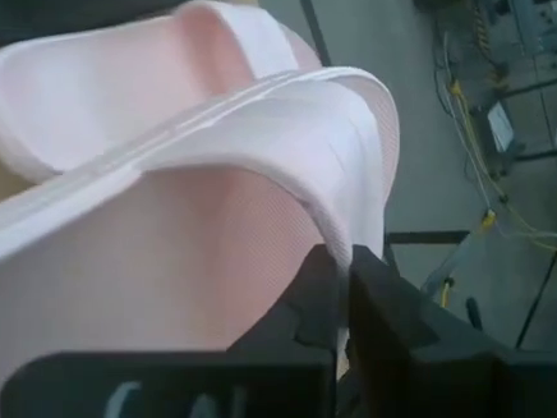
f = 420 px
1. How much farther off is the spot at pixel (488, 136) than the spot at pixel (396, 316)? In centimeters, please. Round it. Answer in JSON.
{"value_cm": 287}
2. For this image, determine the depth of the spot at pixel (442, 322). In centimeters, please. Round it. Answer in JSON.
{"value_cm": 6}
3. Depth of the spot at pixel (197, 83) from the viewer? In centimeters, please. Round it. Answer in JSON.
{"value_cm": 28}
4. camera distance: the spot at pixel (73, 19) less than the spot at pixel (426, 174)? Answer in JSON.
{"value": true}
5. Find out if the spot at pixel (530, 335) is farther than 200 cm from the camera
Answer in JSON.
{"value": true}
